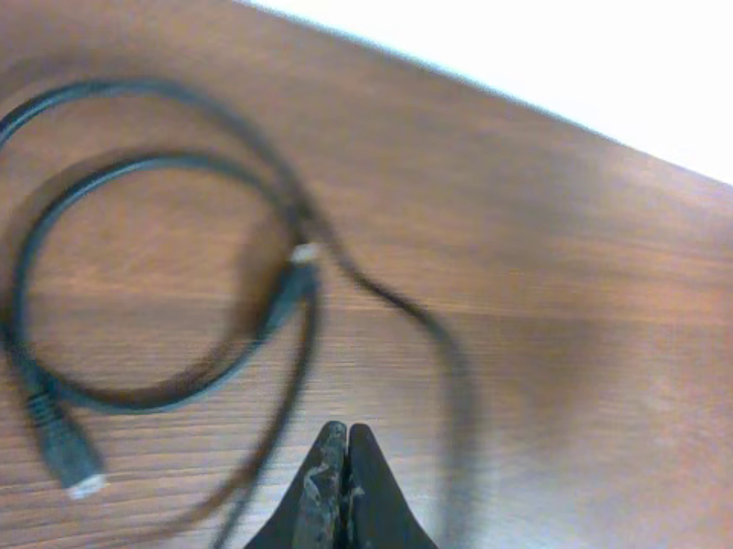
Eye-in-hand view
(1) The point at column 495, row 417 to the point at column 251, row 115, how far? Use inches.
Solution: ~9.1 in.
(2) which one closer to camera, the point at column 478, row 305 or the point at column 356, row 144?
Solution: The point at column 356, row 144.
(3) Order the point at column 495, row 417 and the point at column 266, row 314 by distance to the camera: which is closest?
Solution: The point at column 266, row 314.
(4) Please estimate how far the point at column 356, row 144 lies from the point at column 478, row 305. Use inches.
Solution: ~4.9 in.
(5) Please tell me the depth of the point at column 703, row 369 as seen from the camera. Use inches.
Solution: ~18.2 in.
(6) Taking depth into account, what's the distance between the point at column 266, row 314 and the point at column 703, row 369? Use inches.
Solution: ~17.0 in.
